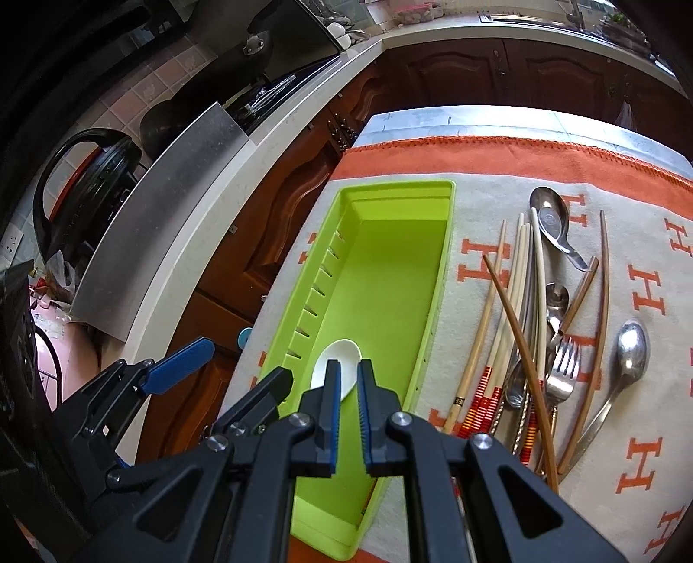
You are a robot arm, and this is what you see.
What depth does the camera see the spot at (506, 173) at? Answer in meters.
About 0.232 m
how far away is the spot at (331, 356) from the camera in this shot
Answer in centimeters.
About 21.9 cm
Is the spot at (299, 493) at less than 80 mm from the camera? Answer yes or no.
No
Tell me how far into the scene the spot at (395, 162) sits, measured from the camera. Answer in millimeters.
About 314 mm
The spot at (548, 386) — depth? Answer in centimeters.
About 13.0 cm
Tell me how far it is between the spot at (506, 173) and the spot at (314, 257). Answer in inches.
About 9.1 in
